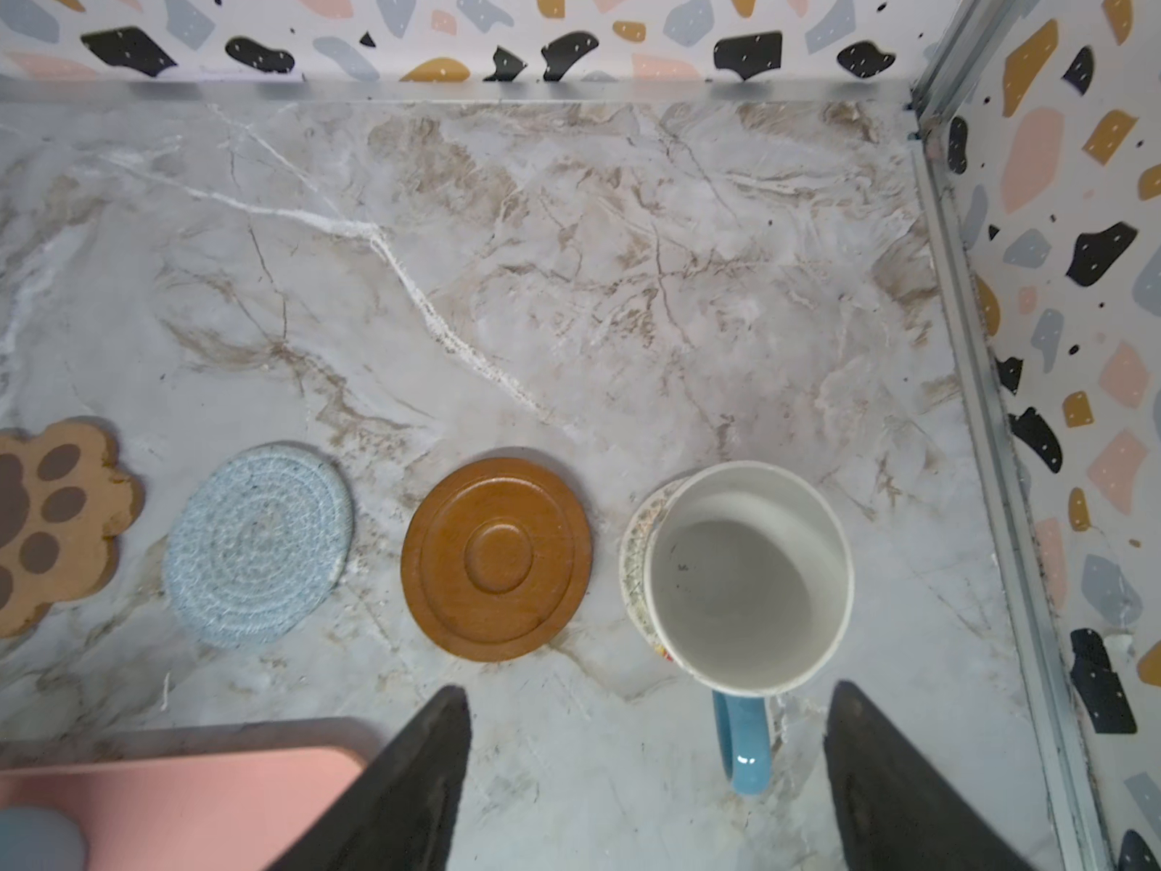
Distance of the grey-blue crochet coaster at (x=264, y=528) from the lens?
288 millimeters
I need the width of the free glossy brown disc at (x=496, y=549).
108 millimeters
